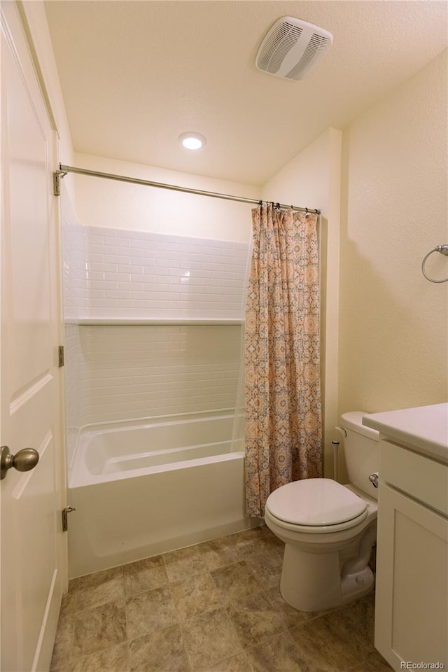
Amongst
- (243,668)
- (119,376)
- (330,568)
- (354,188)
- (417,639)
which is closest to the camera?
(417,639)

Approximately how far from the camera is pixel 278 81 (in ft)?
4.72

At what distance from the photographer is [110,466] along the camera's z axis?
6.84ft

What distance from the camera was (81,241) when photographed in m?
2.06

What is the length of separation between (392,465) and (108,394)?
195cm

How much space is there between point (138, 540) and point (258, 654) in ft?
2.43

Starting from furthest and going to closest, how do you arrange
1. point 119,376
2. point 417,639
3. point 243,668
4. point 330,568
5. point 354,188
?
point 119,376, point 354,188, point 330,568, point 243,668, point 417,639

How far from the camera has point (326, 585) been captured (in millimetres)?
1271

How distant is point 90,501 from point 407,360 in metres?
1.72

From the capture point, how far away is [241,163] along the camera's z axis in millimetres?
2221

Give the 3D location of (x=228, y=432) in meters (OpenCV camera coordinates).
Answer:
(0.04, 0.84, 2.52)

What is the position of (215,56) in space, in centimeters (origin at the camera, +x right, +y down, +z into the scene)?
(-4, -126, 130)

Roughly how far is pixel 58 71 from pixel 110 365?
1.72 metres

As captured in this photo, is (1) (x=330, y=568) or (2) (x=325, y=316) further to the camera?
(2) (x=325, y=316)

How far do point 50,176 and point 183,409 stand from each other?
1862 mm

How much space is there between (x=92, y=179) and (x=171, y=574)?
256 cm

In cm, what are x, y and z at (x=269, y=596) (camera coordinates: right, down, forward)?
(21, 119, 133)

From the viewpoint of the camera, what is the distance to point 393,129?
1490mm

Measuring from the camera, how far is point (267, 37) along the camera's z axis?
1.20 m

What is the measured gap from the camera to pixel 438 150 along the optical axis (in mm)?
1283

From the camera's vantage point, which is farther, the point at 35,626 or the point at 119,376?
the point at 119,376

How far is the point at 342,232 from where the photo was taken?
1836mm

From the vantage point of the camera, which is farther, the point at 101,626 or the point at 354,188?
the point at 354,188
